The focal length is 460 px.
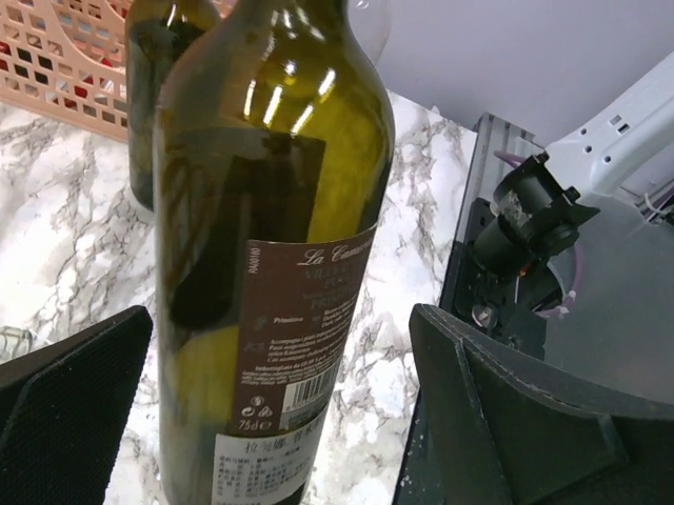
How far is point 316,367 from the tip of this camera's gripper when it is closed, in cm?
2.2

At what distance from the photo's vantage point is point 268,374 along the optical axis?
0.144 meters

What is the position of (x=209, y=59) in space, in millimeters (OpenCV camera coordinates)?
(-31, -47, 108)

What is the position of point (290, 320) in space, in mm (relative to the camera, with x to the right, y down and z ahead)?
(-14, 20, 136)

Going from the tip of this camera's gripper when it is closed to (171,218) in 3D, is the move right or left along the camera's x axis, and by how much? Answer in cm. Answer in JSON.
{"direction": "left", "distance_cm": 2.7}

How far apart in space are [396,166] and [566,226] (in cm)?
23.8

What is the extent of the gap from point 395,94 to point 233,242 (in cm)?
66.6

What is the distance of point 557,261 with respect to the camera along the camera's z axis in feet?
2.024

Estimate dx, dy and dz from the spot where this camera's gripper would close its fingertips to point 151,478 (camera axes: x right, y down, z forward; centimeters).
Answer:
(-11.8, 14.6, 17.5)

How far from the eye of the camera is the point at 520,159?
65.0 centimetres

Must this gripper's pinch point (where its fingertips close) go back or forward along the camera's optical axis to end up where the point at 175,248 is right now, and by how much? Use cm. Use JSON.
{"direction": "back", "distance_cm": 2.1}

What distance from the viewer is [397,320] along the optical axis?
48.1 cm

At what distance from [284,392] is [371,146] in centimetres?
8.4

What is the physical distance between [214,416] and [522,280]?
49.1 cm

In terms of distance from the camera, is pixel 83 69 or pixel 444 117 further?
pixel 444 117

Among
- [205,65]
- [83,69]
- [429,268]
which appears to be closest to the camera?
[205,65]

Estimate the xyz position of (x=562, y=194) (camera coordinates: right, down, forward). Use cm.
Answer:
(21.2, -5.5, 44.6)

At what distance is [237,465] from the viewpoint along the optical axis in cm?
16.2

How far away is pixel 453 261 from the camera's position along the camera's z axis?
1.812ft

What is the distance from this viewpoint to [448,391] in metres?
0.118

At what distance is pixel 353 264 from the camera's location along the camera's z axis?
5.48 inches

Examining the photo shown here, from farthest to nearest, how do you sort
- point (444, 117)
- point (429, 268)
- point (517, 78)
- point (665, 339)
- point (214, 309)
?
point (444, 117) > point (517, 78) > point (665, 339) > point (429, 268) > point (214, 309)

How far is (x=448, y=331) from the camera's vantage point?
11.9cm

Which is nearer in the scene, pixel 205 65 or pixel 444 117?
pixel 205 65

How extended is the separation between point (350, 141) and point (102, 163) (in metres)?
0.435

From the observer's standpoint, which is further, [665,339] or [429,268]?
[665,339]

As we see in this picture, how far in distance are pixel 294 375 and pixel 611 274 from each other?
624 millimetres
